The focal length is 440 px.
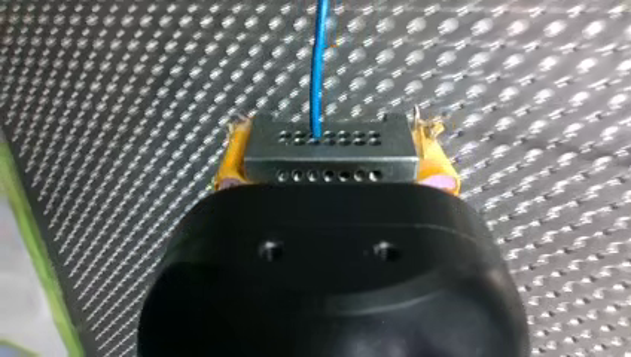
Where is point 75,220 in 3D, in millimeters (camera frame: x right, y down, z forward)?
(-289, 45, 542)

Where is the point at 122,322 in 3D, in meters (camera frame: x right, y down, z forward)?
(-0.260, 0.188, 0.607)

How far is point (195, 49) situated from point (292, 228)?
0.317m

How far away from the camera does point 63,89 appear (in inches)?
17.45

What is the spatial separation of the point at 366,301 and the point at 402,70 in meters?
0.259

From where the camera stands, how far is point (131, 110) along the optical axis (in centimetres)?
42.1

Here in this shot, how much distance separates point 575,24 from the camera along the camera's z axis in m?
0.252

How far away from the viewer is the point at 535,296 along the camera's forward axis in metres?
0.341

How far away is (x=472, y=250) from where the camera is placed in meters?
0.080

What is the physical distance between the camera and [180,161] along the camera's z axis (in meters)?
0.424

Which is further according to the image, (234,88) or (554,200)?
(234,88)

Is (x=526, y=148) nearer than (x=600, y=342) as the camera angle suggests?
Yes

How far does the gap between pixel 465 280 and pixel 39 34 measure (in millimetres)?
475

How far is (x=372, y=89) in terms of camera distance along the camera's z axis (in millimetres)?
317

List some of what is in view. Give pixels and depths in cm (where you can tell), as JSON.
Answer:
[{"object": "grey connector block", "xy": [328, 156], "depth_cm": 11.9}, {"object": "blue cable", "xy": [320, 67]}]

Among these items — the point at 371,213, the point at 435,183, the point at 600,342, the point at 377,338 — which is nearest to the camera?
the point at 377,338

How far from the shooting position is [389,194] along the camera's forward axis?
93 mm

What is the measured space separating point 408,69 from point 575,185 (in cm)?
13.3
